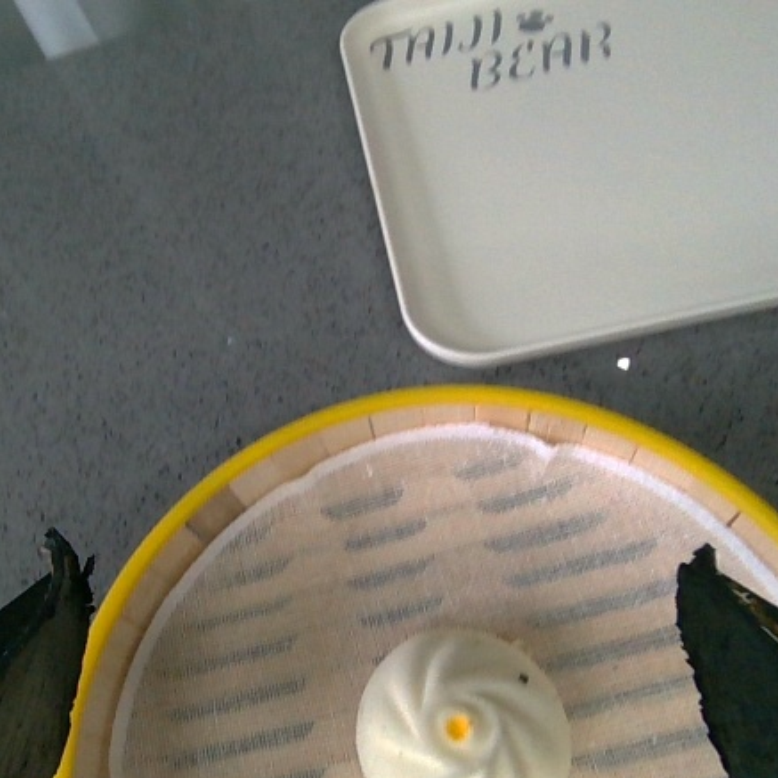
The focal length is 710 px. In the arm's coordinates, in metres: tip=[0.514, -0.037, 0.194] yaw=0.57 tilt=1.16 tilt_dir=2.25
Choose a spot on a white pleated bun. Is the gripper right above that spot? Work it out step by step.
White pleated bun: pixel (465, 737)
Going straight down, the gripper lands at: (429, 746)
Offset right in the image ≈ 0.009 m
Offset up in the image ≈ 0.001 m
Image right, in the arm's axes = (cos(yaw), sin(yaw)) = (cos(0.57), sin(0.57)) = (0.842, 0.540)
Image up, in the arm's axes = (-sin(yaw), cos(yaw)) = (-0.540, 0.842)
Move = offset right · image right + offset up · image up = 0.009 · (0.842, 0.540) + 0.001 · (-0.540, 0.842) = (0.007, 0.006) m
New position = tip + move = (0.514, -0.037) + (0.007, 0.006) = (0.521, -0.031) m
Length of the move = √(0.007² + 0.006²) = 0.009 m
Lined up (within 0.02 m)? 0.009 < 0.02, so yes
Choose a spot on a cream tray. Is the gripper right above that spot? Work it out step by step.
Cream tray: pixel (632, 180)
Going straight down, the gripper lands at: (429, 746)
Offset right in the image ≈ 0.118 m
Offset up in the image ≈ 0.258 m
Image right, in the arm's axes = (cos(yaw), sin(yaw)) = (cos(0.57), sin(0.57)) = (0.842, 0.540)
Image up, in the arm's axes = (-sin(yaw), cos(yaw)) = (-0.540, 0.842)
Move = offset right · image right + offset up · image up = 0.118 · (0.842, 0.540) + 0.258 · (-0.540, 0.842) = (-0.040, 0.281) m
New position = tip + move = (0.514, -0.037) + (-0.040, 0.281) = (0.474, 0.244) m
Length of the move = √((-0.040)² + 0.281²) = 0.284 m
Lined up (within 0.02 m)? 0.284 ≥ 0.02, so no
